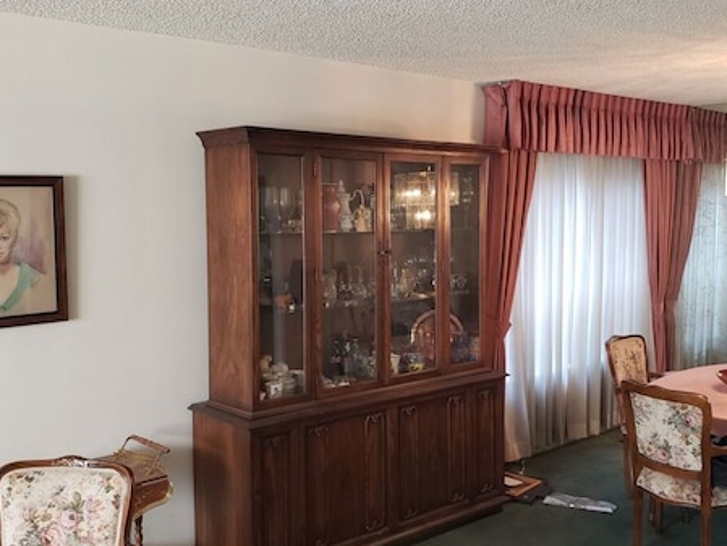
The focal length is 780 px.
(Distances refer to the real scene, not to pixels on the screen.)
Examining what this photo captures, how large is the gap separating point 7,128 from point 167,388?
1.21m

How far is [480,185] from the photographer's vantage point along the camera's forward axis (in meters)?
3.97

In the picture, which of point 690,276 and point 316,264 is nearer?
point 316,264

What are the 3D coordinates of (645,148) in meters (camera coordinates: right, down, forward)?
(1.87, -0.83, 5.19)

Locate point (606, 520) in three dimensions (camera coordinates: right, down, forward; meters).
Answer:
(1.21, 1.24, 3.90)

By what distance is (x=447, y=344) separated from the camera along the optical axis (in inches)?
151

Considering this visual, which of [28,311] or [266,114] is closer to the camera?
[28,311]

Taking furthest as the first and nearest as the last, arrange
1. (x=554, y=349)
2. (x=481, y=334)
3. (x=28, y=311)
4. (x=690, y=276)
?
(x=690, y=276) > (x=554, y=349) > (x=481, y=334) > (x=28, y=311)

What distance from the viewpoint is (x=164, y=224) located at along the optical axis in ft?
10.6

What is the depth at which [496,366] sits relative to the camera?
13.5ft

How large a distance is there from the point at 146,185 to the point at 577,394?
11.0 ft

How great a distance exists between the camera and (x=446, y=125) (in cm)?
427

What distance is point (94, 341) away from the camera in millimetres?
3073

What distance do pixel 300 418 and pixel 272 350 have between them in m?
0.30

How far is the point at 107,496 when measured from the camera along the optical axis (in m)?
2.46

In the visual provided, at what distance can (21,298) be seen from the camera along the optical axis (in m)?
2.86

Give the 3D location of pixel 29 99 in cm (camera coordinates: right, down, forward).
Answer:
(-123, -64, 285)

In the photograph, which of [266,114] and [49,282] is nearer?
[49,282]

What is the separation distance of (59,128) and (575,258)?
3.43 metres

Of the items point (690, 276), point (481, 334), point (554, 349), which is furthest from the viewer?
point (690, 276)

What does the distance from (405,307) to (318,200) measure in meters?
0.76

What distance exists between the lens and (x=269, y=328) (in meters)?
3.21

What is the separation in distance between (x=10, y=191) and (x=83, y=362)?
2.33 feet
